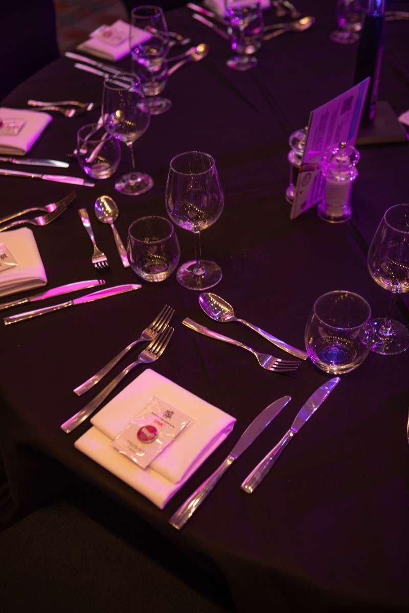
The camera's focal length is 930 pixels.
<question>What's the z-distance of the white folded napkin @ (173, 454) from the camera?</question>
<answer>98.6 cm.</answer>
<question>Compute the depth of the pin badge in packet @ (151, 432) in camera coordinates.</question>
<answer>100.2 cm.</answer>
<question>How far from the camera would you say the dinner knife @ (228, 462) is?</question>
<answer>98.7 cm.</answer>
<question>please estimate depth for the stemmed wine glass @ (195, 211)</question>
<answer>114.7 cm.</answer>
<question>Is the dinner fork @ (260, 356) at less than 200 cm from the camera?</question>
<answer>Yes.</answer>
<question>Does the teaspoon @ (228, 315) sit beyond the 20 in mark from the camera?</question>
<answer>Yes.</answer>
